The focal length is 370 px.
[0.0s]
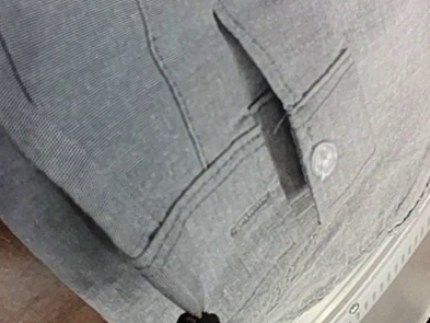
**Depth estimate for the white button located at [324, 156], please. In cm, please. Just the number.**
14.2

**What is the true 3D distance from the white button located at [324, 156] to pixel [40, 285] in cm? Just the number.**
11.3

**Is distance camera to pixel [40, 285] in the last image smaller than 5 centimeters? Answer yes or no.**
No

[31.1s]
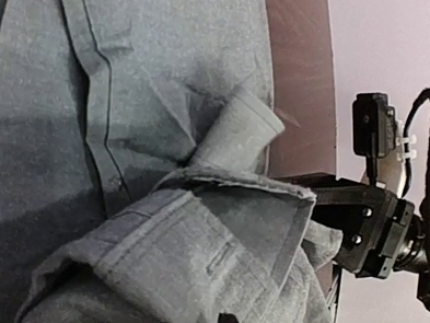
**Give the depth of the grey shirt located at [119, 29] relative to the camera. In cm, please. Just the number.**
13.9

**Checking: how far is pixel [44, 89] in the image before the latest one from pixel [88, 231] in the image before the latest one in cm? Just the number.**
4.2

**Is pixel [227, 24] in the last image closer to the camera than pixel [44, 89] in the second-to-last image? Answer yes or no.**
No

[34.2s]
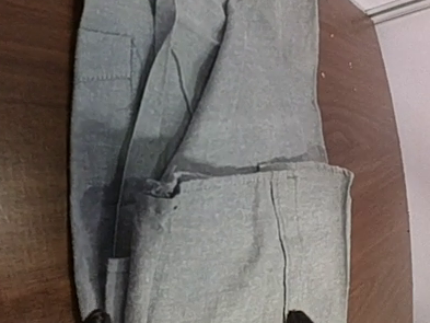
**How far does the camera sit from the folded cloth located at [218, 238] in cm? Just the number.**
19.6

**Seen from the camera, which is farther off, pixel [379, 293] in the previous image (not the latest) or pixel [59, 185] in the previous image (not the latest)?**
pixel [379, 293] in the previous image (not the latest)

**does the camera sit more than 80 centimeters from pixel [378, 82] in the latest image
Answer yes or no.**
No

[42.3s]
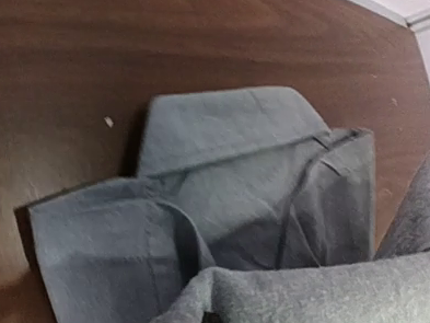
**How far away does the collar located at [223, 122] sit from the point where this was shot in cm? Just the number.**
22.2

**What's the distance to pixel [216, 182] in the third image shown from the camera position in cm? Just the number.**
20.2

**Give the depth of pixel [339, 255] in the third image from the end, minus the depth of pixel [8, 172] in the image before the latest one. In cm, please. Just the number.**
11.0

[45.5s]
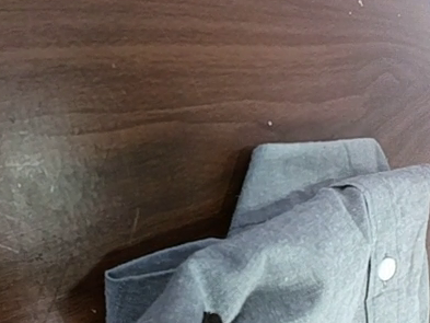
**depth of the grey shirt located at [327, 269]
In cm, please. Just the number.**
14.6

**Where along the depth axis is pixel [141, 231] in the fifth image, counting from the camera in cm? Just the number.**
13.5

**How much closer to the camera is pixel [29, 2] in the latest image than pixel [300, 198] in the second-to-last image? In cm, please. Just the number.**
13.5

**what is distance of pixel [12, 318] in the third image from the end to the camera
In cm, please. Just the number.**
12.9

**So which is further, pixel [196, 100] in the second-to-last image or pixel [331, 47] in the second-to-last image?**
pixel [331, 47] in the second-to-last image

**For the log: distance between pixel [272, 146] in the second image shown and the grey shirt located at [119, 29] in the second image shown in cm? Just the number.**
22.9

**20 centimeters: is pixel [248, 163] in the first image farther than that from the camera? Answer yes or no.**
No

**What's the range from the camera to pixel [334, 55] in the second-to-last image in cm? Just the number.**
34.5

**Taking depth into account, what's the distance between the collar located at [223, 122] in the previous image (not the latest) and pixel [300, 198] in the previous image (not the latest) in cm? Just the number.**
7.5

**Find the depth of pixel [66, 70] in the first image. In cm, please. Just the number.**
7.9

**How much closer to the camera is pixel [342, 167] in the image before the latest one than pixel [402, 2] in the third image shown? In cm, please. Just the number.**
36.2

